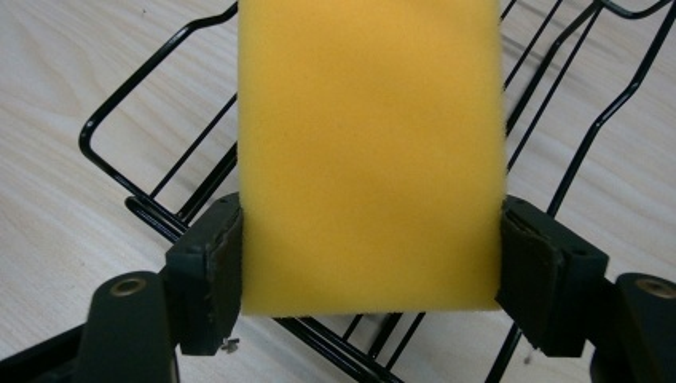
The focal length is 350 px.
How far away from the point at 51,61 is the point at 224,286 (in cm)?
18.6

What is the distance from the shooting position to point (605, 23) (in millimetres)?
200

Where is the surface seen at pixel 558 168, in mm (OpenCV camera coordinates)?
(112, -12, 174)

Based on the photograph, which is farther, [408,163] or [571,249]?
[408,163]

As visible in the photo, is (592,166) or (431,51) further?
(592,166)

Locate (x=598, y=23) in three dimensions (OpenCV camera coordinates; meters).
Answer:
(0.152, -0.098, 0.200)

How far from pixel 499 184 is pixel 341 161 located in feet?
0.134

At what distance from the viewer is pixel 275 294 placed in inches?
3.52

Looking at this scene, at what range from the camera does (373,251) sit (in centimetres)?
8.8

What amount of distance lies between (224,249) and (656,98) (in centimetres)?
23.6

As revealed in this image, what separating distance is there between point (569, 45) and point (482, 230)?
17.0cm

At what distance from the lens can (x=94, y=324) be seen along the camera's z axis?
0.181 feet

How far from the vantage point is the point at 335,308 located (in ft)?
0.293

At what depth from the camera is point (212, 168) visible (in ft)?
0.549

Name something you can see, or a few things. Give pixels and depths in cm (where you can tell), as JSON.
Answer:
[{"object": "black wire rack", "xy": [152, 195]}, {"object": "yellow sponge", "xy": [370, 150], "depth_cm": 8.8}]

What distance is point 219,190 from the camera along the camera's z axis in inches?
6.48

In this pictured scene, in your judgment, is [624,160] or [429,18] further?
[624,160]

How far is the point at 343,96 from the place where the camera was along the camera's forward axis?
3.46 inches
